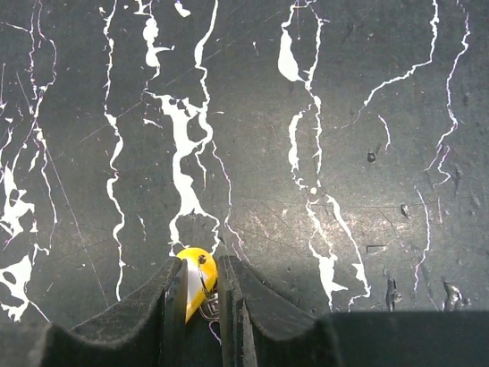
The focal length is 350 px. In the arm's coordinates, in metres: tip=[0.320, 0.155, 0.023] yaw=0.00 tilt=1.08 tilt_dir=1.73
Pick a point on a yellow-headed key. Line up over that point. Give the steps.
Yellow-headed key: pixel (192, 281)
Spot straight below the gripper: (196, 258)
Gap right in the image ≈ -0.001 m
Gap up in the image ≈ -0.010 m
Image right, in the arm's axes = (cos(yaw), sin(yaw)) = (cos(0.00), sin(0.00)) = (1.000, 0.000)
Image up, in the arm's axes = (-sin(yaw), cos(yaw)) = (0.000, 1.000)
Move = gap right * image right + gap up * image up = -0.001 * (1.000, 0.000) + (-0.010) * (0.000, 1.000) = (-0.001, -0.010) m
Target = tip + move = (0.320, 0.155) + (-0.001, -0.010) = (0.319, 0.145) m
Distance to move = sqrt((-0.001)^2 + (-0.010)^2) = 0.010 m
Already lined up (within 0.02 m)? 0.010 < 0.02, so yes
